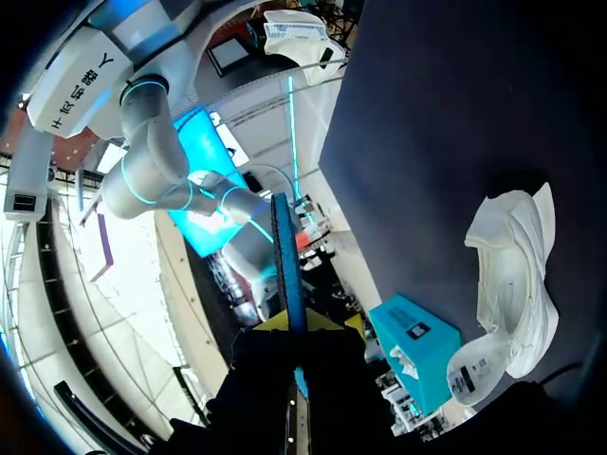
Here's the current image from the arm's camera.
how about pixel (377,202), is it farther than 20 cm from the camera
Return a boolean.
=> true
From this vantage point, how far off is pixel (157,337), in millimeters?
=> Approximately 4081 mm.
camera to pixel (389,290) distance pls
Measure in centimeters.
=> Approximately 77.4 cm.
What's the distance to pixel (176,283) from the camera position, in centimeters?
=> I'd say 509.7 cm.
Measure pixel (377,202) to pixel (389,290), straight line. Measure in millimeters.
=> Approximately 437 mm.
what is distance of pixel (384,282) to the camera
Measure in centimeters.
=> 79.5 cm, roughly.
